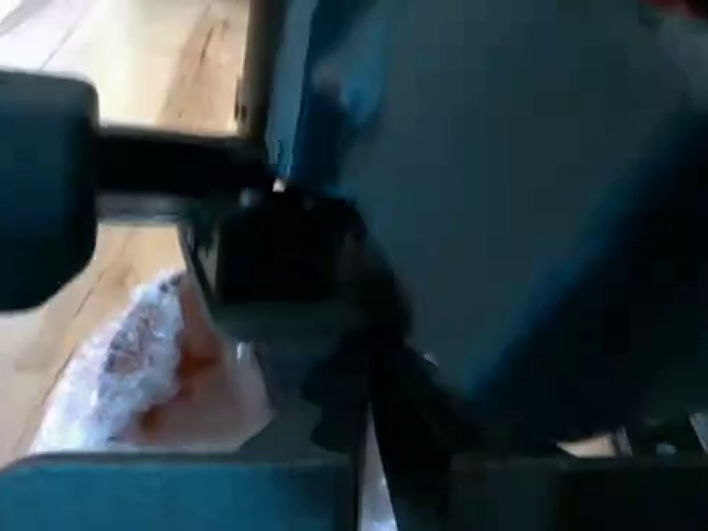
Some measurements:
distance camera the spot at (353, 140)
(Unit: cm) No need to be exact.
I'd estimate 9 cm.
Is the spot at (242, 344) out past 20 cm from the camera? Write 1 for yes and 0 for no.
0
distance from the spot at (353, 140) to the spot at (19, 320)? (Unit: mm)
The distance is about 209 mm.
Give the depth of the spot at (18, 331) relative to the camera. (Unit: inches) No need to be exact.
Maybe 8 in.
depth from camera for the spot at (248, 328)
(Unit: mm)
Maybe 112 mm.
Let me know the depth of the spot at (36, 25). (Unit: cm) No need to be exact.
Its depth is about 35 cm.
